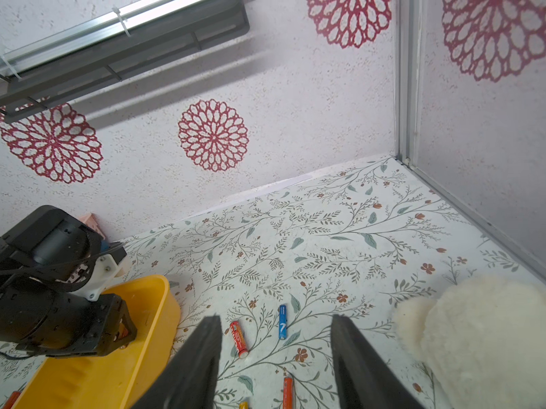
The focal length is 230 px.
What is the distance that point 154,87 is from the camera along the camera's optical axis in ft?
1.656

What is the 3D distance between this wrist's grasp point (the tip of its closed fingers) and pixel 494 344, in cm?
18.6

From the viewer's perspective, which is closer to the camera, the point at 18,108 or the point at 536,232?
the point at 536,232

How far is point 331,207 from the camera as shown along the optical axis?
0.490 meters

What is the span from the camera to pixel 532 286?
0.596ft

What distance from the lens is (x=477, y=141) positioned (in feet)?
1.266

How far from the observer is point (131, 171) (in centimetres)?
59.9

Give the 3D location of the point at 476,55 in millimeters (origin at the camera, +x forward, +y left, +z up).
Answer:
(346, -315, 216)

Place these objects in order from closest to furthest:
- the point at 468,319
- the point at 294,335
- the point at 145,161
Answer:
the point at 468,319, the point at 294,335, the point at 145,161

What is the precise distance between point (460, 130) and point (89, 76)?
2.150 feet

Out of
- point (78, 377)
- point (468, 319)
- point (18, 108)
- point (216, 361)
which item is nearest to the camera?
point (216, 361)

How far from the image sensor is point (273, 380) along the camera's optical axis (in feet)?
0.915

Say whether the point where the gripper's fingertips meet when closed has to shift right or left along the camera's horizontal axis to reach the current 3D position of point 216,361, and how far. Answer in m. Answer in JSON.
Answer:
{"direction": "left", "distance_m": 0.023}

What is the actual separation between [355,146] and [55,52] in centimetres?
66.1

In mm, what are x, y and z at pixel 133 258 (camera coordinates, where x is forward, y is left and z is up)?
(564, 340, -123)

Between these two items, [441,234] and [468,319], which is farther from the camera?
[441,234]

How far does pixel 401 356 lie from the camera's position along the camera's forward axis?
258 millimetres

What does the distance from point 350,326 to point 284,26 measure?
536mm

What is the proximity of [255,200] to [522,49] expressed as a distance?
514mm

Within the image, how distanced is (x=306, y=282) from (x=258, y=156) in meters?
0.345

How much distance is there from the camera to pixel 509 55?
301 millimetres

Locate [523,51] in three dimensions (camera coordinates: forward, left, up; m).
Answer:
(0.285, -0.320, 0.182)

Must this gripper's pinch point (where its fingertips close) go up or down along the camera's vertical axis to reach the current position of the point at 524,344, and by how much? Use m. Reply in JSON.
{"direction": "down", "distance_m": 0.043}

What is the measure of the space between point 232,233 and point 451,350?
414 mm

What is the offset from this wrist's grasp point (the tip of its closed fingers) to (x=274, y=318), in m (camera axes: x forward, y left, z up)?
(0.243, 0.000, -0.106)

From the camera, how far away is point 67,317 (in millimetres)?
270

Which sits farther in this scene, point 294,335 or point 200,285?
point 200,285
